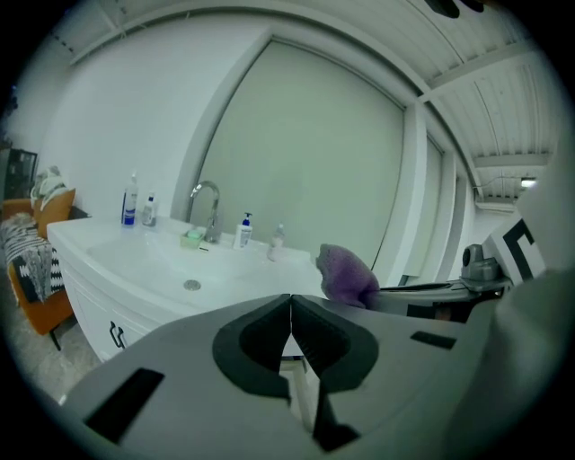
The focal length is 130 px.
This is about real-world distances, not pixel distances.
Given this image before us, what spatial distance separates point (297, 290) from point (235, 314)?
15.83 inches

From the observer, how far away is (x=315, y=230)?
94.3cm

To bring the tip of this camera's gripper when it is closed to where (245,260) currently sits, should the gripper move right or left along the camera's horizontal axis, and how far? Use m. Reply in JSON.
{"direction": "left", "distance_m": 0.193}

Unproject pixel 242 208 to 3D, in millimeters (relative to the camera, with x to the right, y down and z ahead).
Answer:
(-290, -121, 810)

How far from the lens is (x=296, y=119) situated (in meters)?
0.781

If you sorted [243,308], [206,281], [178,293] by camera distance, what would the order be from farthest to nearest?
[206,281], [178,293], [243,308]

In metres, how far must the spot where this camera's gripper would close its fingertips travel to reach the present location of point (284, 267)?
0.491

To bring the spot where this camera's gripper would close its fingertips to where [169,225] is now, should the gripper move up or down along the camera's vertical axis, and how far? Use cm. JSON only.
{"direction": "up", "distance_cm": 6.5}

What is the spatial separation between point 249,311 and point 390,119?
5.764 feet

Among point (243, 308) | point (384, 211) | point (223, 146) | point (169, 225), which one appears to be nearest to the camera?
point (243, 308)

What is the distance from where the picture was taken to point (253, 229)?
847 mm

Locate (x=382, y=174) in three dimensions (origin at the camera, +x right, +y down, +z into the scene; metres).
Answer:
(0.809, -0.467, 1.001)

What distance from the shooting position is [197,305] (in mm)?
360

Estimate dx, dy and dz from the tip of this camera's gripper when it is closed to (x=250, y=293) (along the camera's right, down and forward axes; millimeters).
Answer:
(-154, 192, 362)

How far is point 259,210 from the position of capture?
83.6 centimetres

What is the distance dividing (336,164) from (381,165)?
476mm

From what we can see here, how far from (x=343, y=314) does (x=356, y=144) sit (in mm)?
1205

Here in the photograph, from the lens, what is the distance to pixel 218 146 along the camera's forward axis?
2.342ft

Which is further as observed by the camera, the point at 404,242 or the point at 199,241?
the point at 404,242

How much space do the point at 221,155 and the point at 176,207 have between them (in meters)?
0.406

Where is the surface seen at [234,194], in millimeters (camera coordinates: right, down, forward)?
(-337, -208, 785)

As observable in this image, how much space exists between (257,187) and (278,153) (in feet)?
0.858

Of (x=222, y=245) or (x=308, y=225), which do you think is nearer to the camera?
(x=222, y=245)

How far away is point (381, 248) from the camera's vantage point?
1114 mm

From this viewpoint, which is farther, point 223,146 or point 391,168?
point 391,168

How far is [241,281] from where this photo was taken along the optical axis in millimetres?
525

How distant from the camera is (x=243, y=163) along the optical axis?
76.6 centimetres
